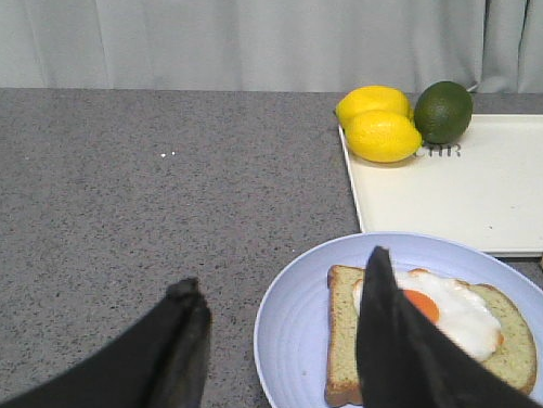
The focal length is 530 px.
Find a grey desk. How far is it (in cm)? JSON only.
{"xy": [110, 211], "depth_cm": 52.0}
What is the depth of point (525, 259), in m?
0.476
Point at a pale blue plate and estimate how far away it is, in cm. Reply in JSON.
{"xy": [293, 364], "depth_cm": 36.6}
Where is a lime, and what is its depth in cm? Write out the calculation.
Location: (443, 111)
Edge pixels: (443, 81), (443, 144)
Apparent span = 144 − 81 = 63 px
Actual span ≈ 7.4 cm
Depth = focal length × actual span / apparent span = 530 × 7.4 / 63 = 62.3 cm
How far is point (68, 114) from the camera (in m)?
0.684
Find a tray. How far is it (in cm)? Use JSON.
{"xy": [488, 189], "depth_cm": 56.6}
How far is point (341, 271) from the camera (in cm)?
42.1
